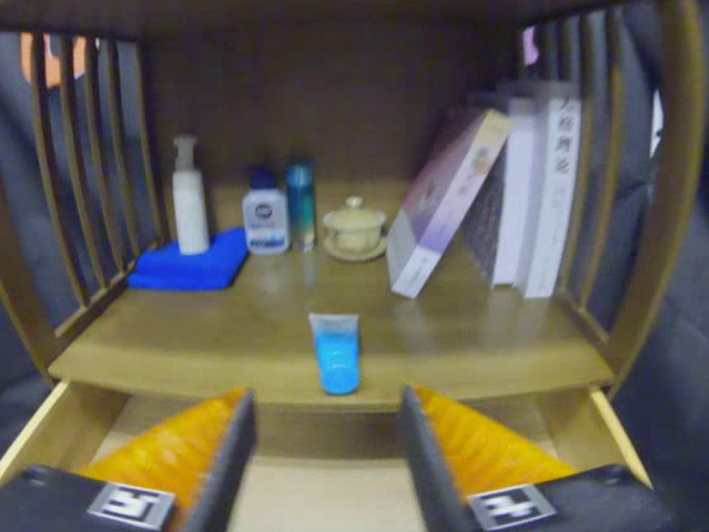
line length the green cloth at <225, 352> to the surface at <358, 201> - Not in the image
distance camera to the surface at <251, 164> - 55 centimetres
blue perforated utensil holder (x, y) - Not in this picture
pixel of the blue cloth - <190, 266>
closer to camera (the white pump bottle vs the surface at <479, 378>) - The surface at <479, 378>
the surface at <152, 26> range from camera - 36 centimetres
